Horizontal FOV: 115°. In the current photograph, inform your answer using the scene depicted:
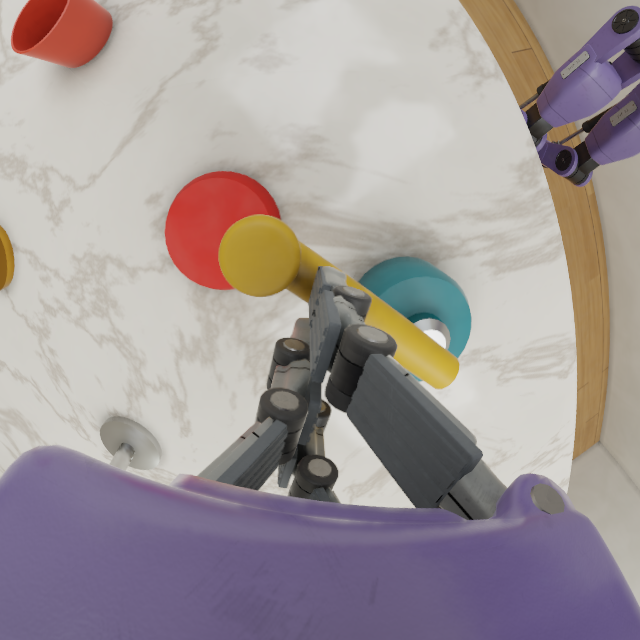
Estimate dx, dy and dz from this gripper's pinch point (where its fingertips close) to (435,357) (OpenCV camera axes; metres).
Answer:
(0.071, 0.007, 0.024)

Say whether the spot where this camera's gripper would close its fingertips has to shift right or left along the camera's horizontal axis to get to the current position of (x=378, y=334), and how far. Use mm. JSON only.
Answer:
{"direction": "right", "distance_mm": 21}

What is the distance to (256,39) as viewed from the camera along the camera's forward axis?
183 mm

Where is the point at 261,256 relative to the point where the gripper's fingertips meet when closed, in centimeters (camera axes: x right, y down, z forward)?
(-1.9, -4.1, -1.8)

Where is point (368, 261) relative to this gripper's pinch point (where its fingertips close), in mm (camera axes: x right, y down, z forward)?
(47, -64, 118)

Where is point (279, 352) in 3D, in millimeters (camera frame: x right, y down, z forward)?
(-15, 12, 119)

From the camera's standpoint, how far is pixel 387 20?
17.7 centimetres

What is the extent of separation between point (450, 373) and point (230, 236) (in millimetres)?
140

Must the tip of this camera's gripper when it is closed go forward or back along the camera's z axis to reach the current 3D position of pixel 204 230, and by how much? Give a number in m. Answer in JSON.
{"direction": "forward", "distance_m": 0.079}

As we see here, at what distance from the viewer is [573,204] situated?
110.2cm

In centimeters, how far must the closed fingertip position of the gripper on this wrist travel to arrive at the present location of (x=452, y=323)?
13.8

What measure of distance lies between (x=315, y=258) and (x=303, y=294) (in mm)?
18

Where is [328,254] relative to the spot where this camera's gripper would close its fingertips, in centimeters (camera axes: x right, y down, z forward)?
(1.3, -6.9, 11.5)

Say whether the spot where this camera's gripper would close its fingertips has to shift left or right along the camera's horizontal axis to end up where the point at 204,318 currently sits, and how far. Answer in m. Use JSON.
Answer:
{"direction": "left", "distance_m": 0.101}

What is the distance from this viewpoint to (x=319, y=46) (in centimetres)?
18.9

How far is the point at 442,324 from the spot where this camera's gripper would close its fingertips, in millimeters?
117

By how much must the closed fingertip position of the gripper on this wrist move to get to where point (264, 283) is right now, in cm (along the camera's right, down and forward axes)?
(-1.8, -3.0, -1.3)

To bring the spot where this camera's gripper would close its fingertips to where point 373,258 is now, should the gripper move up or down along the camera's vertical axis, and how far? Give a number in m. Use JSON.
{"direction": "up", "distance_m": 0.067}

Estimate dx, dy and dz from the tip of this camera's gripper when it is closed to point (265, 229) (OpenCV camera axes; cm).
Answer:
(-1.6, -5.1, -2.2)
